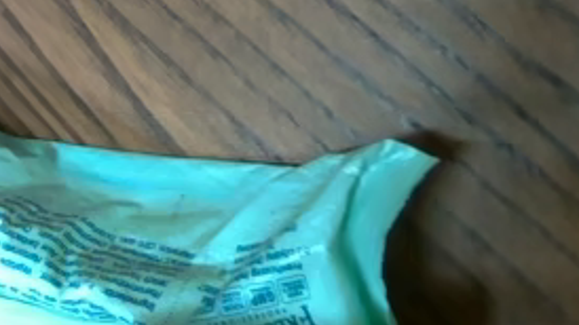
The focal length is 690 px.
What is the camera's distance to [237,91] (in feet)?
0.46

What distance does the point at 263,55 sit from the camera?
13.6cm

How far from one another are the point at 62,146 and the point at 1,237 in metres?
0.03

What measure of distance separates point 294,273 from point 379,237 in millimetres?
14

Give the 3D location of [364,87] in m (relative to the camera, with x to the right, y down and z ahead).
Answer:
(0.015, -0.014, 0.130)

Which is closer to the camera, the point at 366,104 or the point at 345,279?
the point at 345,279

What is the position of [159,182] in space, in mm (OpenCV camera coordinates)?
(-26, 4, 142)

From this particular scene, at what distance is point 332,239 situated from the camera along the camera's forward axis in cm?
10.3

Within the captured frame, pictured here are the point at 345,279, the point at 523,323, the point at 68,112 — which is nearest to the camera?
the point at 345,279

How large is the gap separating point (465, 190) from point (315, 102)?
0.109ft

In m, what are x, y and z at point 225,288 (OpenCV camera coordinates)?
(-0.010, 0.020, 0.110)

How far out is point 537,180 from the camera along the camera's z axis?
12.1 centimetres

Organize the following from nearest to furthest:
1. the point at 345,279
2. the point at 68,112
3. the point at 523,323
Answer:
the point at 345,279 → the point at 523,323 → the point at 68,112

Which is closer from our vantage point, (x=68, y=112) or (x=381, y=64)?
(x=381, y=64)

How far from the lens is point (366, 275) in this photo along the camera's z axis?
0.11m

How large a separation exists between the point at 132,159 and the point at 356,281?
6.2cm

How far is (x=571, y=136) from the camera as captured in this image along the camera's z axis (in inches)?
4.66

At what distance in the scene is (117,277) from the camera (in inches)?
4.67

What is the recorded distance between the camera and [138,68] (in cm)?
14.6

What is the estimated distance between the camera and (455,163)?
126mm

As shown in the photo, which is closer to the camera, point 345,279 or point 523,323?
point 345,279

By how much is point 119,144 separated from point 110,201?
0.053 feet
